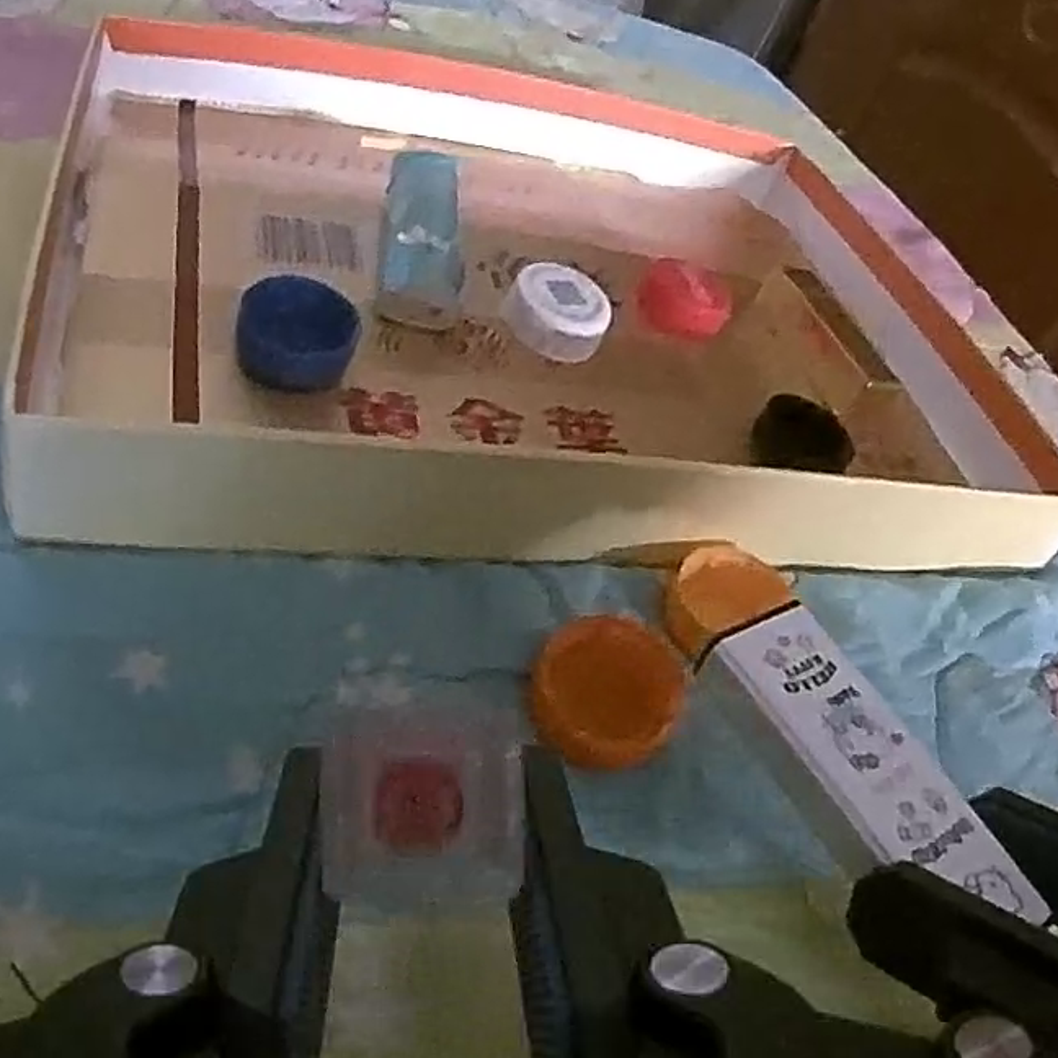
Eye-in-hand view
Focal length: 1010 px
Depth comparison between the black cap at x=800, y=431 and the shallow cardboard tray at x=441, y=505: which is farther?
The black cap
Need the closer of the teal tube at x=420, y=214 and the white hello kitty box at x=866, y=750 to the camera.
The white hello kitty box
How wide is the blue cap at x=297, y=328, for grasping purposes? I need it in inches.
1.2 inches
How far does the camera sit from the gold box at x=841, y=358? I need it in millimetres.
315 millimetres
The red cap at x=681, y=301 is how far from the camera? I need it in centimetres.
30.1 centimetres
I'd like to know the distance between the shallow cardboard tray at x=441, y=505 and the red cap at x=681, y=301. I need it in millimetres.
140 millimetres
